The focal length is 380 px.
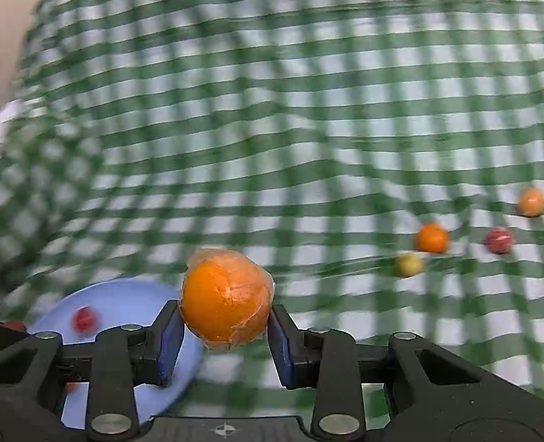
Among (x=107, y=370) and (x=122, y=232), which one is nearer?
(x=107, y=370)

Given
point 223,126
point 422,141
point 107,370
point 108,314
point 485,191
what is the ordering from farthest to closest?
point 223,126 > point 422,141 > point 485,191 > point 108,314 > point 107,370

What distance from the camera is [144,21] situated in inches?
23.86

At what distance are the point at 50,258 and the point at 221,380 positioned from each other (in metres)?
0.331

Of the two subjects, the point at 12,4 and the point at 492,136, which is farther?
the point at 12,4

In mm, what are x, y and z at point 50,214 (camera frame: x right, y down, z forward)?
(-351, -10, 546)

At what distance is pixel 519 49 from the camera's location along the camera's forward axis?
0.493m

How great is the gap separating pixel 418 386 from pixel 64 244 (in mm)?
557

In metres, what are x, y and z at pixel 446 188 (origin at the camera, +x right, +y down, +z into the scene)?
(0.245, -0.045, 0.504)

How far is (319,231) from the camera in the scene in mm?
480

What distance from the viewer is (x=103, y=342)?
0.084m

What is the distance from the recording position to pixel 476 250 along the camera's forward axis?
0.406m

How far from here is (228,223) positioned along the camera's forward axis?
0.519 metres

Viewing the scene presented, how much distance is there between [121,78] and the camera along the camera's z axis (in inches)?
24.84

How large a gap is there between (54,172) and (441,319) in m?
0.601

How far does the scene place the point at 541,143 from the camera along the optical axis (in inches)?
18.34

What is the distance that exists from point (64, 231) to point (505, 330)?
0.604 metres

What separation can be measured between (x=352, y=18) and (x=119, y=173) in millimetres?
492

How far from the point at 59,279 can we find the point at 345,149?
435mm

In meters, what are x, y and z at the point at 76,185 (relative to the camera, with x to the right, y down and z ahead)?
(-0.340, -0.063, 0.614)

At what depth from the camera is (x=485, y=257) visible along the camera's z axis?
396 mm

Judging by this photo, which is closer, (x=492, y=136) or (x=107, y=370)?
(x=107, y=370)

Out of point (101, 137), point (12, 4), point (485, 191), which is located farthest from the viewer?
point (12, 4)
